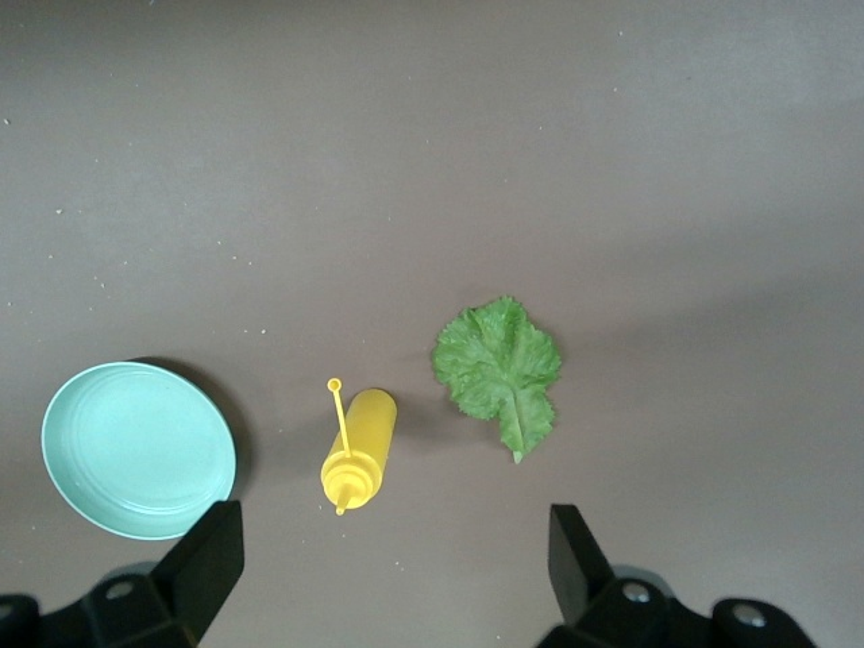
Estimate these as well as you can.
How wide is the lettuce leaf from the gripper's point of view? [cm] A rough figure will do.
Roughly 14 cm.

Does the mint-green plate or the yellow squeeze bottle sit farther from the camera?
The mint-green plate.

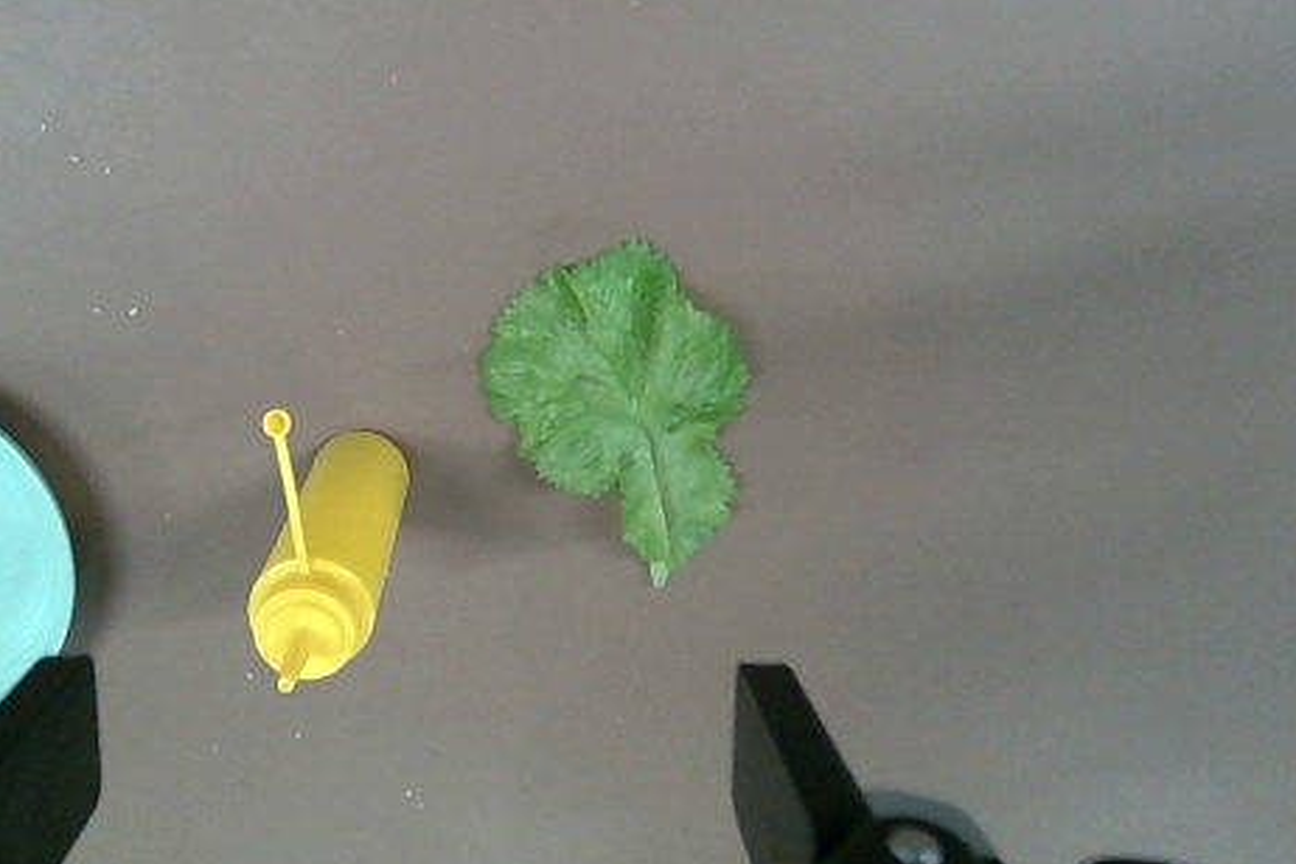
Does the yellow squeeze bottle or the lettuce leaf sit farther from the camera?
The lettuce leaf.

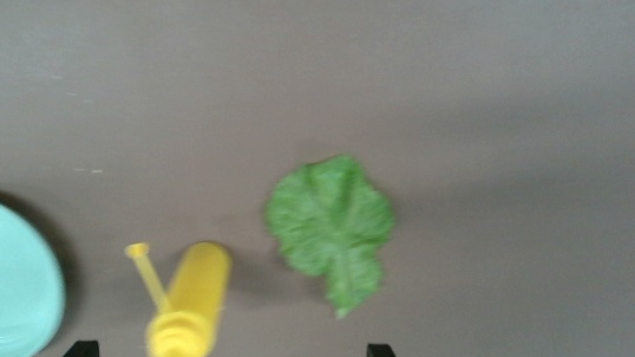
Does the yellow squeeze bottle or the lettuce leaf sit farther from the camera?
The lettuce leaf.

